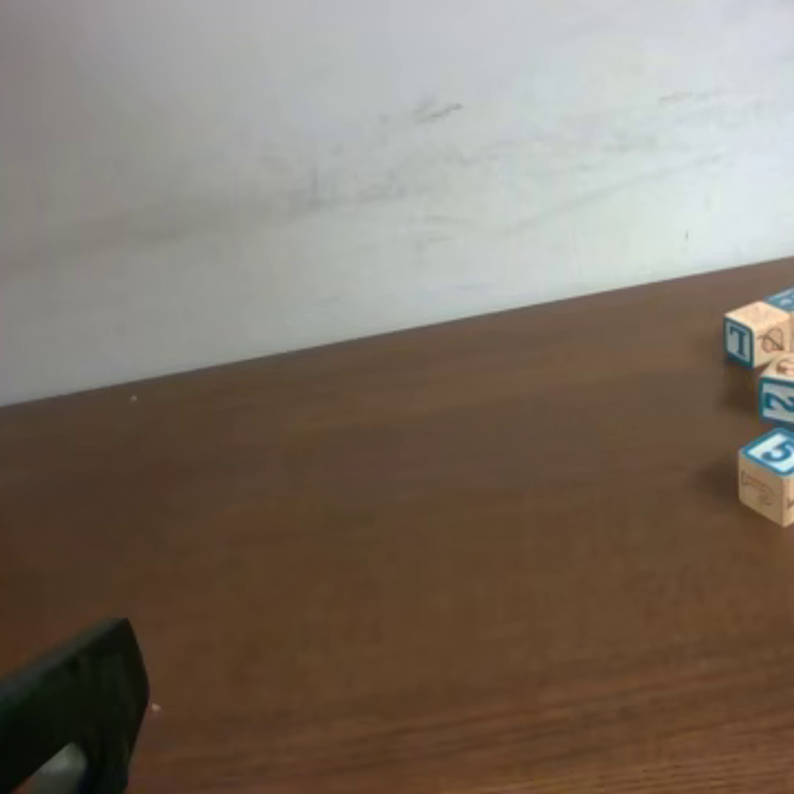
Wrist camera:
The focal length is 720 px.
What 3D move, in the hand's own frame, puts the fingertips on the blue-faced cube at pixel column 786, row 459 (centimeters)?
Move 13.5 centimeters right, 10.1 centimeters down and 21.9 centimeters forward.
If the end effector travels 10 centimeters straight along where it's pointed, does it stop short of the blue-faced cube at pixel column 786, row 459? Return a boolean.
True
